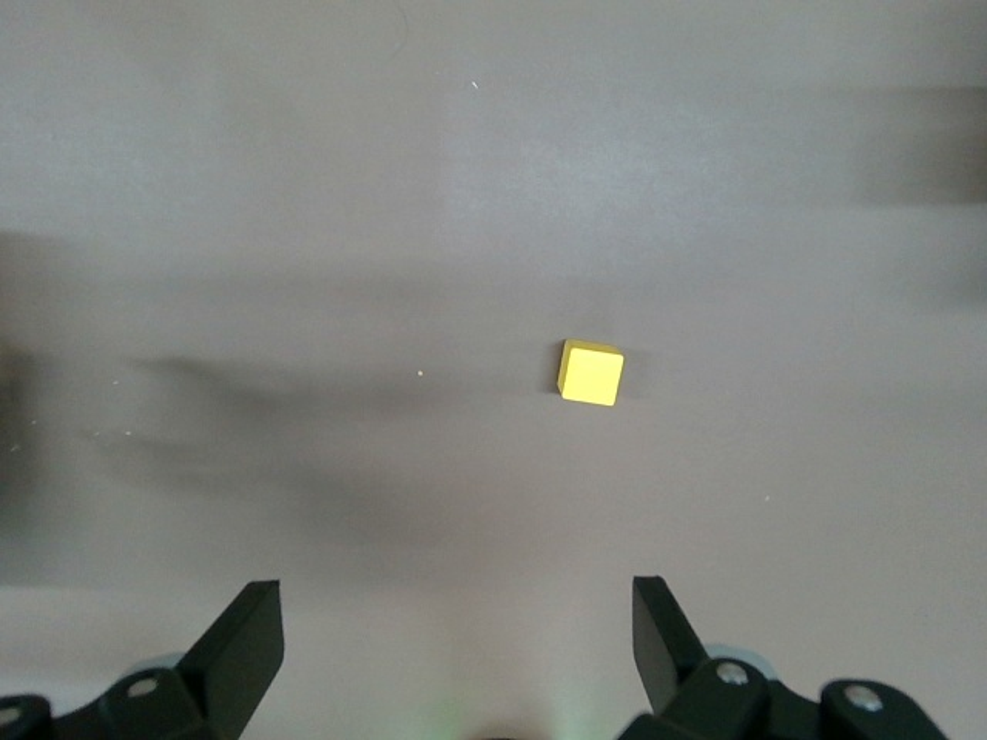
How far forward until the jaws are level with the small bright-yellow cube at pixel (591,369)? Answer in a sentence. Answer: Along the tool axis, the small bright-yellow cube at pixel (591,369) sits beyond the tool tip by 39.8 centimetres.
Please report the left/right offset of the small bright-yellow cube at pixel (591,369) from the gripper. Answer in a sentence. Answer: Measured left/right from the fingertips, the small bright-yellow cube at pixel (591,369) sits 10.2 centimetres to the right.
